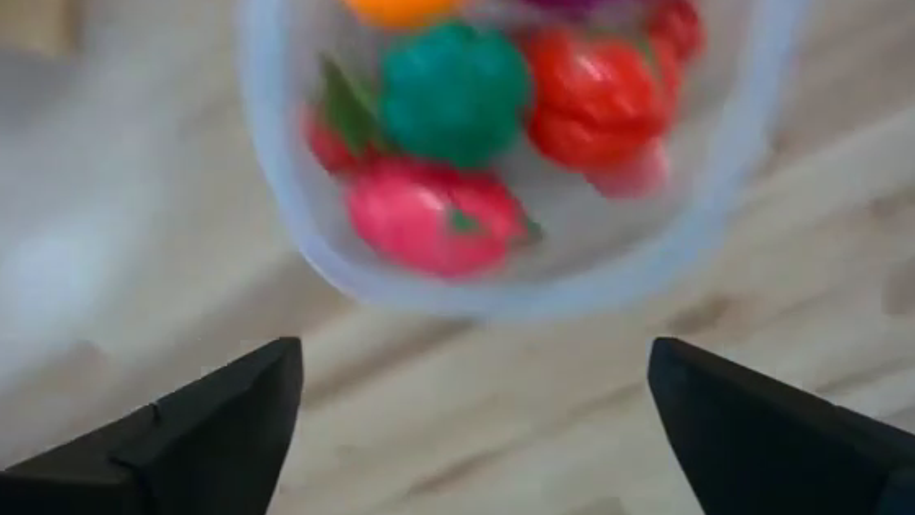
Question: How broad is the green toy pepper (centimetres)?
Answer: Close to 4.5 centimetres.

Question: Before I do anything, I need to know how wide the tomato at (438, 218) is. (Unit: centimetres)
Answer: The tomato at (438, 218): about 3.9 centimetres.

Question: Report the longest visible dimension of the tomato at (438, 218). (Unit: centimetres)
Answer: Around 6.6 centimetres, longest side.

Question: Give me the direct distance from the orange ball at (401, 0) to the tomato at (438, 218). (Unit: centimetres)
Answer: approx 6.8 centimetres

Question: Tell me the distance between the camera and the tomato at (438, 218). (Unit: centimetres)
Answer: 18.3 centimetres from the camera.

